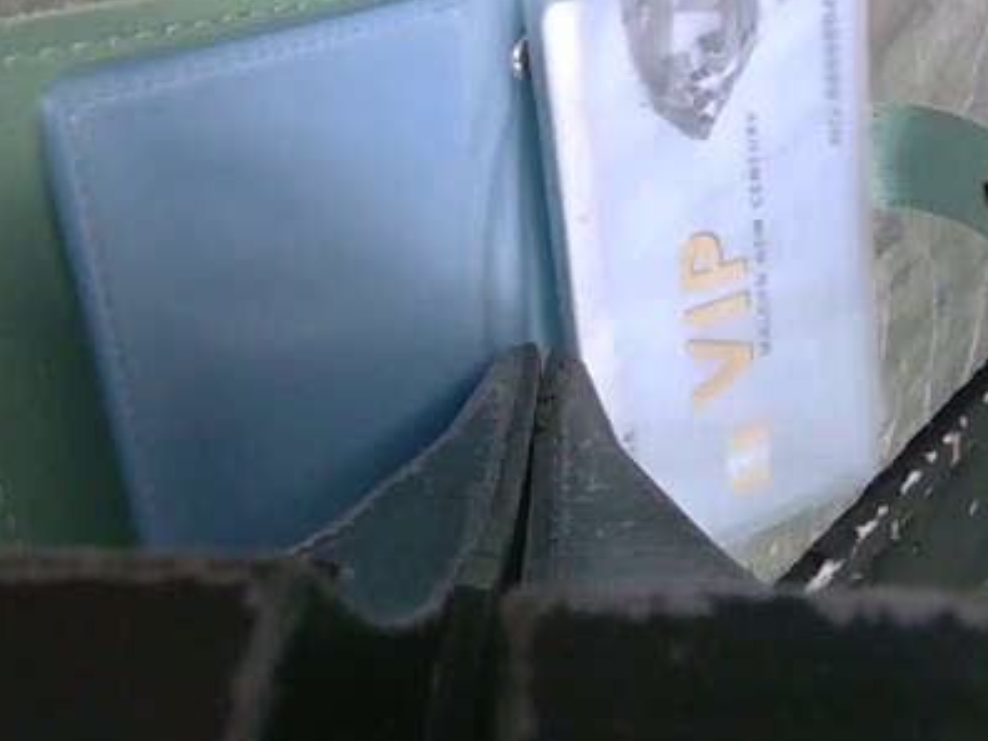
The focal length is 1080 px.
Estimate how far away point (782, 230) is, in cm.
16.5
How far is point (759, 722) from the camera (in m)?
0.031
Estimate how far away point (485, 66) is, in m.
0.134
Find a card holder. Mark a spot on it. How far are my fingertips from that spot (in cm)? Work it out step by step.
Where the fingertips would meet: at (546, 373), depth: about 14.9 cm
Card holder: at (295, 170), depth: about 11.9 cm
Ahead = object depth - fingertip depth = 11.9 - 14.9 = -3.0 cm
Right of the fingertips: about -2.7 cm
Down from the fingertips: about -2.6 cm
Distance = sqrt(ahead^2 + right^2 + down^2) = sqrt((-3.0)^2 + (-2.7)^2 + (-2.6)^2) = 4.8 cm
